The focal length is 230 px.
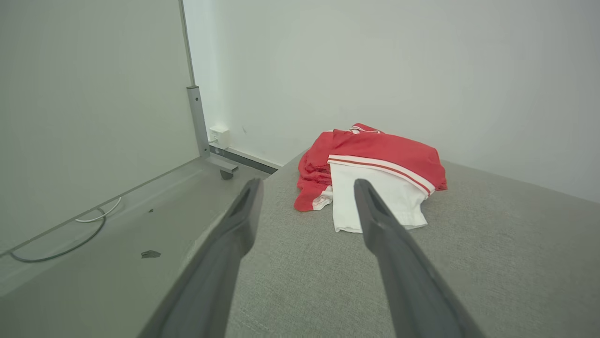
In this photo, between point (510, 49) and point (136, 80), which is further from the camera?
point (136, 80)

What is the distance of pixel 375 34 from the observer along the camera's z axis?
0.647 meters

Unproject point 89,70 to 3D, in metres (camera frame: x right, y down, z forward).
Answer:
(-0.577, -0.292, 0.582)

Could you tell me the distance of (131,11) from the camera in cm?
62.7

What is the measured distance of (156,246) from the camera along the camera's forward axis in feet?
2.245

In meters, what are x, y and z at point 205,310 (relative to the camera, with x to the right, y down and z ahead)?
(-0.024, 0.034, 0.056)

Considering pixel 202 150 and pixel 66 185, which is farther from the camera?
pixel 202 150

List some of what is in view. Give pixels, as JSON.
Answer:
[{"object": "cable", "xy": [98, 219]}]

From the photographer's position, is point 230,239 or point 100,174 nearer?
point 230,239

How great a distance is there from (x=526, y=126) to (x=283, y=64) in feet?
2.484

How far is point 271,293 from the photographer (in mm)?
247

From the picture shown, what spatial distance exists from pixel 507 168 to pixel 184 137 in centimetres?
109.8

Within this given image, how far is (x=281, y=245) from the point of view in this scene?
29.7 cm

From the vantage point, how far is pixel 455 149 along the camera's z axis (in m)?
0.662

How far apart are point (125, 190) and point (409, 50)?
1000 mm

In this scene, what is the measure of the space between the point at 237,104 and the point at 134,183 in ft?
1.686

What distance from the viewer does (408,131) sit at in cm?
70.8

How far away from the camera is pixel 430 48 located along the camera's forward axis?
1.964 ft
